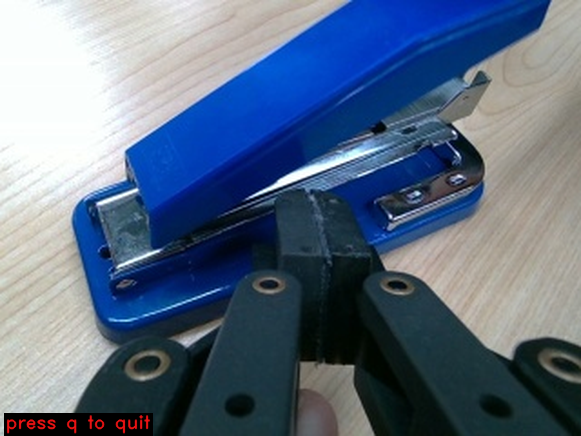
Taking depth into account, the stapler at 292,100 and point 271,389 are 0.067 metres apart.
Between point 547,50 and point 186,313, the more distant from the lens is point 547,50.
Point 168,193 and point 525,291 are 0.113 metres apart.
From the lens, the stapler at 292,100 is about 0.089 metres away.
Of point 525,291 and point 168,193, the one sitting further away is point 525,291.
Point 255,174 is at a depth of 0.091 metres.
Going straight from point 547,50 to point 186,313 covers 0.225 metres.
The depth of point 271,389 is 0.037 metres.
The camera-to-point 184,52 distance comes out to 0.183 metres.
